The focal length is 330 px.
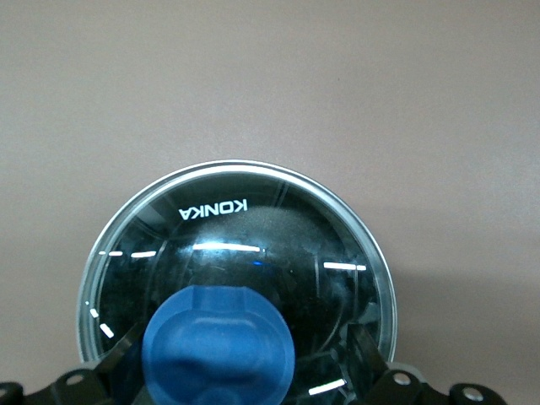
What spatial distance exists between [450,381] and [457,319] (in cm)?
4.9

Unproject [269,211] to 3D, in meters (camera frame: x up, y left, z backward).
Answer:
(-0.003, 0.002, -0.188)

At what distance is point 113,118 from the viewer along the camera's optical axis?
266 mm

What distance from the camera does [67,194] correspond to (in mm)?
267

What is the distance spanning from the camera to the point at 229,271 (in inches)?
7.31

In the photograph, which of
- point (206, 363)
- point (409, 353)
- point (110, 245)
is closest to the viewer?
point (206, 363)

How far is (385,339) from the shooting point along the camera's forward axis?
0.175 meters

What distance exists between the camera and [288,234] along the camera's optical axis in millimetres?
189

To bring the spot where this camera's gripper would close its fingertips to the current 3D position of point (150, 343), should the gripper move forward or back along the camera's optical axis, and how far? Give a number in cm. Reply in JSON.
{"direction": "back", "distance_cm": 3.4}

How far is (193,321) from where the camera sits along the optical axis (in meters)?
0.131

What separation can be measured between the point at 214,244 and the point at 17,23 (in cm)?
26.3

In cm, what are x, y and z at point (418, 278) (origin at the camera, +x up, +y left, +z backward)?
(-5.6, -11.4, -25.4)

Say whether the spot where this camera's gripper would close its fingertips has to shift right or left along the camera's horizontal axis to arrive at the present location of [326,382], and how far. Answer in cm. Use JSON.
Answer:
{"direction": "right", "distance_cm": 4.1}

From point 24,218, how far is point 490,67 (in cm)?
39.5

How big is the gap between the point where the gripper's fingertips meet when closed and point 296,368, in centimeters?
5.2

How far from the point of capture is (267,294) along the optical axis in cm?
19.2

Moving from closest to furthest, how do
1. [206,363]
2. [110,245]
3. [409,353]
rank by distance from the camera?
1. [206,363]
2. [110,245]
3. [409,353]

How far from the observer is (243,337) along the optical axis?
0.129 m

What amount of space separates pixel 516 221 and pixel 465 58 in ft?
0.439

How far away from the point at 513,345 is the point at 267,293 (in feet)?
0.675

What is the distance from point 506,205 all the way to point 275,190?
0.193 metres

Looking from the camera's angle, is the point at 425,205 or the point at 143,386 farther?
the point at 425,205

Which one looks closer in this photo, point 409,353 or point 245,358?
point 245,358

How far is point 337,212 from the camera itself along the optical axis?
0.181 metres

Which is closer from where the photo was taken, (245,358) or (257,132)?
(245,358)

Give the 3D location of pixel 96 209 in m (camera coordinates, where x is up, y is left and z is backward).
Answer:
(-0.003, 0.144, -0.266)

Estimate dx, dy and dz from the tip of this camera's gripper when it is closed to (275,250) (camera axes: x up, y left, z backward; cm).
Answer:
(3.7, -1.2, -2.5)
